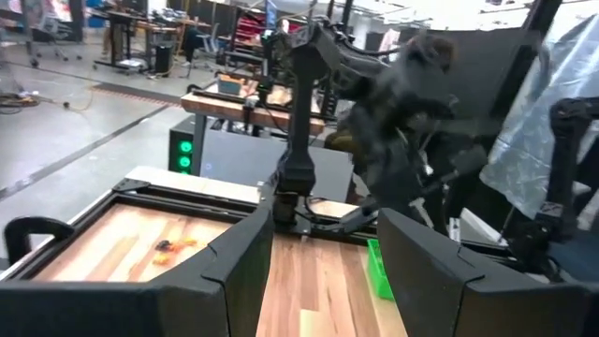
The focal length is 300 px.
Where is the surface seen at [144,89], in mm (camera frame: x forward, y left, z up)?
(4564, 2375, 1235)

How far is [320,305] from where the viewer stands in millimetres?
514

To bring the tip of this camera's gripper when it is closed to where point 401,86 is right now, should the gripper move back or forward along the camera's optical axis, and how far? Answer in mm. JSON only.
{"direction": "forward", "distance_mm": 211}

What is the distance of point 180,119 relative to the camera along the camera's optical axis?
375.0 cm

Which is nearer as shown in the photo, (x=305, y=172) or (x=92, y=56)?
(x=305, y=172)

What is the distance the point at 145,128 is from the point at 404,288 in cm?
367.7

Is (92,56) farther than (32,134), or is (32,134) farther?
(92,56)

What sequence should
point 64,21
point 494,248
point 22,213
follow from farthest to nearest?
point 64,21
point 22,213
point 494,248

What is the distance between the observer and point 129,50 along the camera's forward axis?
5.234 meters

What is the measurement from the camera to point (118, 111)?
3.565m

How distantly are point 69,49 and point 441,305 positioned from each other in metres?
7.086

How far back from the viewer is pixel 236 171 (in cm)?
164.3

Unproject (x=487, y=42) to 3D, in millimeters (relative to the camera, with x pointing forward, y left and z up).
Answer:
(3044, -1885, 1302)

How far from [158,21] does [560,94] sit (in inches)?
215.88

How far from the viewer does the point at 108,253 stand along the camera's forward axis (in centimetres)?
52.2

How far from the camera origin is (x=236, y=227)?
0.279 feet

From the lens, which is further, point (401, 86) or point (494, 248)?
point (494, 248)

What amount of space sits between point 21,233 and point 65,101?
393.8cm

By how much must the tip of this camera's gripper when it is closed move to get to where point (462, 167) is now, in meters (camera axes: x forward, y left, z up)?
(0.224, -0.168, 0.023)

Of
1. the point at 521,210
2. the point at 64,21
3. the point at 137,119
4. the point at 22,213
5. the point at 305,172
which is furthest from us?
the point at 64,21

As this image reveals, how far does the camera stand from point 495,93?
1.852 ft

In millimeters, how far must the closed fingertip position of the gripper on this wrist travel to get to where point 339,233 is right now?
598

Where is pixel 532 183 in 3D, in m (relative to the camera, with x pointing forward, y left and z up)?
(2.206, -1.697, -0.089)

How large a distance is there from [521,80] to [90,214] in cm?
84.8

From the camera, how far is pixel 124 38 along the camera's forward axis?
5188 millimetres

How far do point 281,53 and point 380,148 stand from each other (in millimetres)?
367

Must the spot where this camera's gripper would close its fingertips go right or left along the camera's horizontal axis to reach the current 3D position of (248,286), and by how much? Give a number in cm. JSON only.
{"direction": "left", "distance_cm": 2.3}
